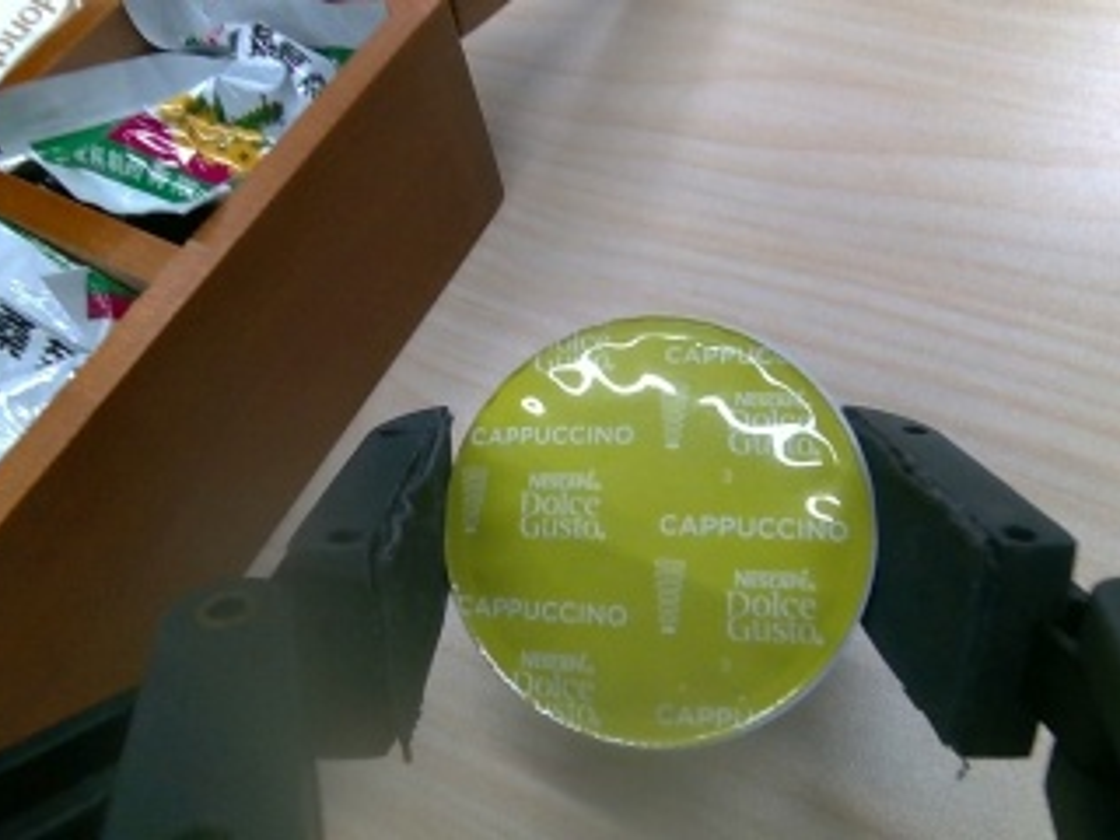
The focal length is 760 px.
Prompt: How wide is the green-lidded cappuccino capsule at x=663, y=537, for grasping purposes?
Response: Approx. 4.7 cm.

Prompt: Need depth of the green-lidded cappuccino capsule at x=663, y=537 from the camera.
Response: Approx. 8.3 cm.

